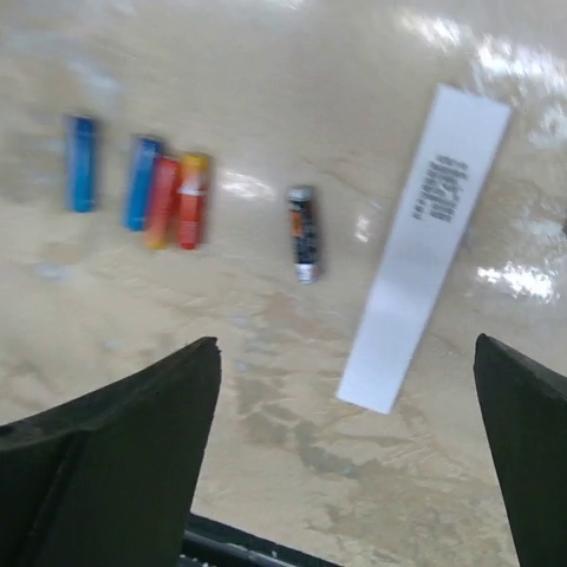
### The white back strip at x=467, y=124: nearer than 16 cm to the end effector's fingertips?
yes

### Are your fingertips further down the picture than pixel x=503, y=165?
yes

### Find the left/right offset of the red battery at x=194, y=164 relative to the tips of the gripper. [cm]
left: 6.4 cm

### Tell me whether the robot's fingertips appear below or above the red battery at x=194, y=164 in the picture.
below

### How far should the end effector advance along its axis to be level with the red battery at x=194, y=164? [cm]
8.4 cm

